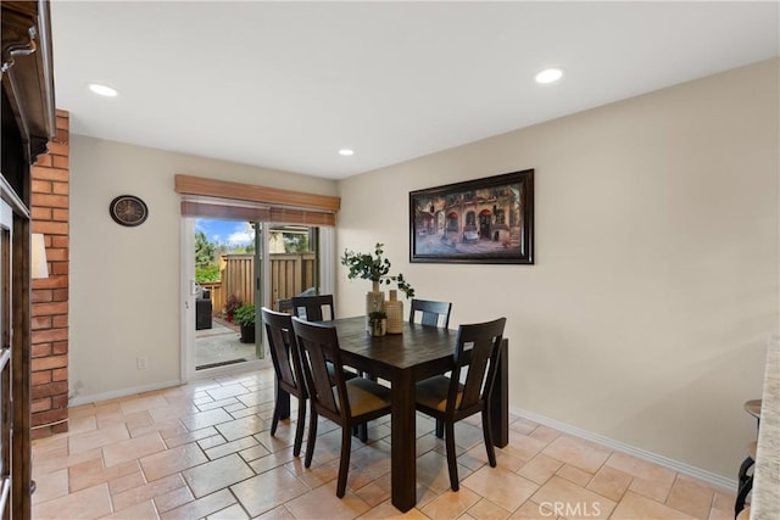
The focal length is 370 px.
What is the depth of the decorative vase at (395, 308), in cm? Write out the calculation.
Edge pixels: (393, 289), (395, 334)
Actual size: about 34.3 cm
Size in pixels = sqrt((395 - 393)^2 + (334 - 289)^2) = 45 px
Depth = focal length * actual size / size in pixels = 370 * 34.3 / 45 = 282.0 cm
